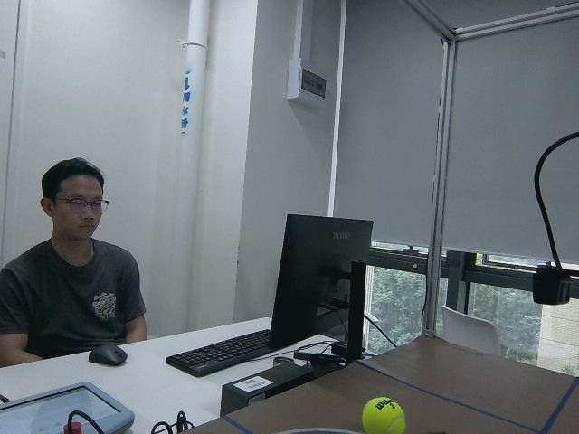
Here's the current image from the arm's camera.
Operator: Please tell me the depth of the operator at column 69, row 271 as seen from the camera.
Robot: The z-distance from the camera to the operator at column 69, row 271 is 5 ft.
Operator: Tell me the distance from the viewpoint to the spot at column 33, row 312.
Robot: The picture puts the spot at column 33, row 312 at a depth of 4 ft.
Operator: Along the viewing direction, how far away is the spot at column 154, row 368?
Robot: The spot at column 154, row 368 lies at roughly 4 ft from the camera.
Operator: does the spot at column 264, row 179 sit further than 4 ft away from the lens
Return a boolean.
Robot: True
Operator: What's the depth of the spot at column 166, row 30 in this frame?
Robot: The distance between the camera and the spot at column 166, row 30 comes out to 9 ft.
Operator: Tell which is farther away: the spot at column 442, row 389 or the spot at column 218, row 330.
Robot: From the camera's viewpoint, the farther of the spot at column 442, row 389 and the spot at column 218, row 330 is the spot at column 218, row 330.
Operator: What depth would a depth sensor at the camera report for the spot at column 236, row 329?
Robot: In camera coordinates, the spot at column 236, row 329 has a depth of 5 ft.
